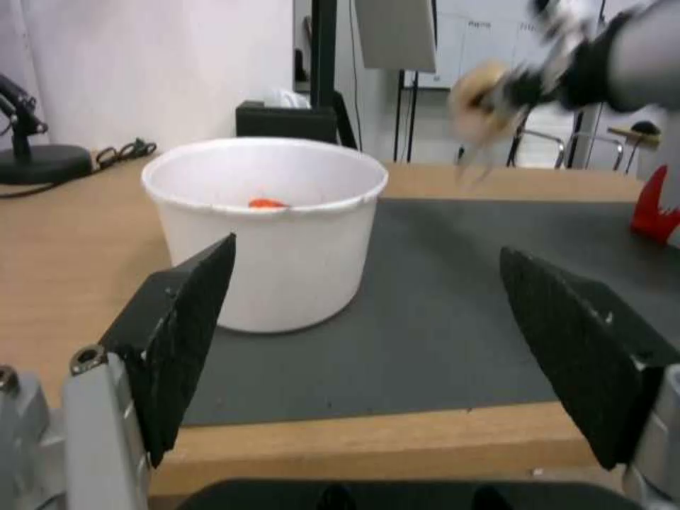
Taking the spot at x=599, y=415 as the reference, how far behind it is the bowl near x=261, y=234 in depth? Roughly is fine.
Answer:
Around 17cm.
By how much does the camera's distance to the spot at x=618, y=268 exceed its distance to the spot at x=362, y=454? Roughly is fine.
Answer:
Around 21cm.
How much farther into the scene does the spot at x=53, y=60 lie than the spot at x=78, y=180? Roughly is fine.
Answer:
Around 12cm.
